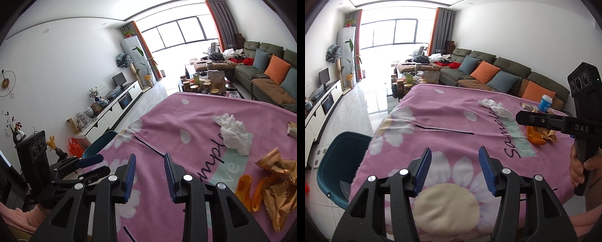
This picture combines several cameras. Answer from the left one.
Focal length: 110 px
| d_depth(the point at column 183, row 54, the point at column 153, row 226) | 364.6 centimetres |
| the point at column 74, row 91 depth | 160.8 centimetres |
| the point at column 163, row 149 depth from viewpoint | 23.9 centimetres |
